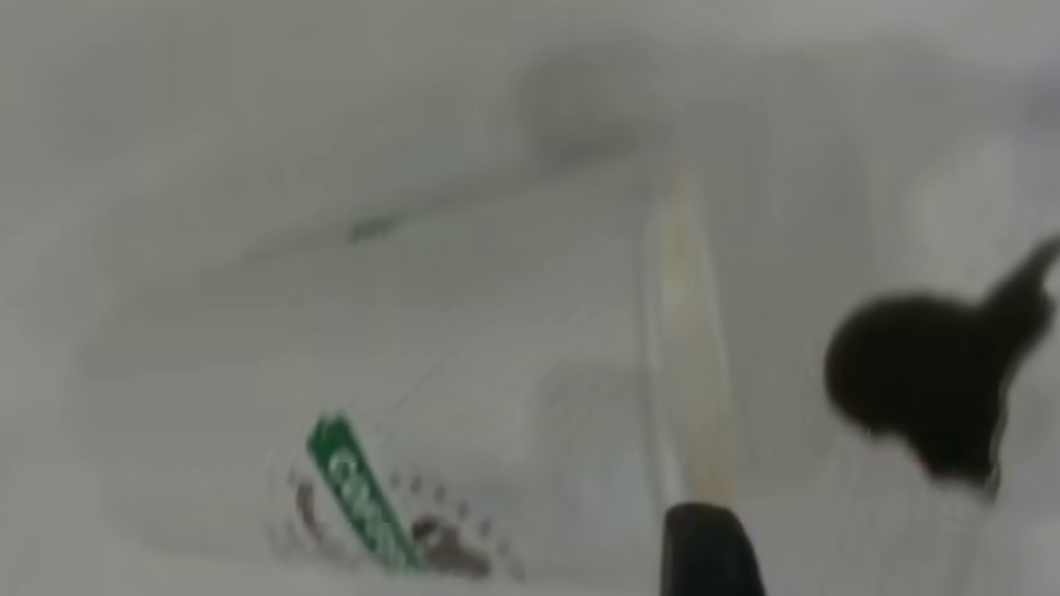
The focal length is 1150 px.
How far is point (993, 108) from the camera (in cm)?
25.9
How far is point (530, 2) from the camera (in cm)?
27.3
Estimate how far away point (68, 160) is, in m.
0.293
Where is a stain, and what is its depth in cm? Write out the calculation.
Position in the image: (923, 369)
Endpoints: (856, 310), (1020, 364)
Size in the image = √((1020 - 856)² + (364 - 310)²) = 173 px
True size ≈ 3.8 cm
Distance from the camera = focal length × true size / size in the image = 1150 × 3.8 / 173 = 25.3 cm
